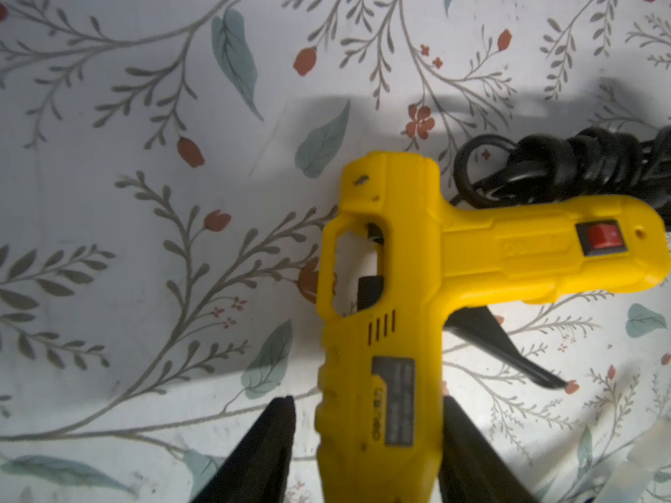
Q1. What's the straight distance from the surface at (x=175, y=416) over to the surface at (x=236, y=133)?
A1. 10.1 cm.

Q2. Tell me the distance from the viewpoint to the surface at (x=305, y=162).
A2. 11.0 cm.

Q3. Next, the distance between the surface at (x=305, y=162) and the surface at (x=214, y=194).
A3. 3.5 cm.

